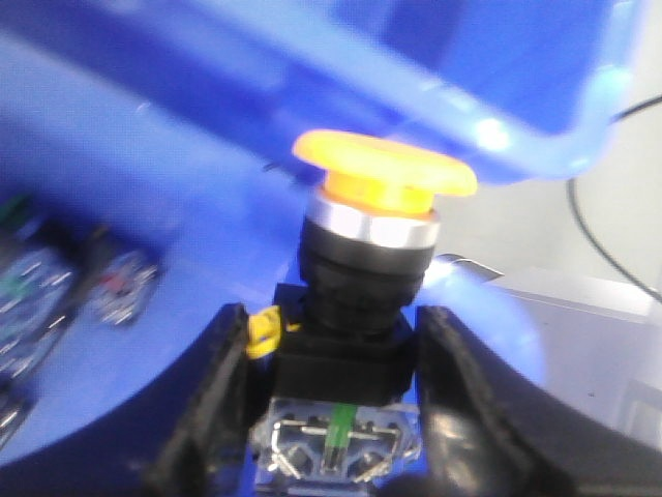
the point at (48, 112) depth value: 123 mm
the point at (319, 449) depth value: 114 mm
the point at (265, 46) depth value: 149 mm
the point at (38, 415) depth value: 247 mm
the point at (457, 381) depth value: 92 mm
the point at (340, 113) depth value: 177 mm
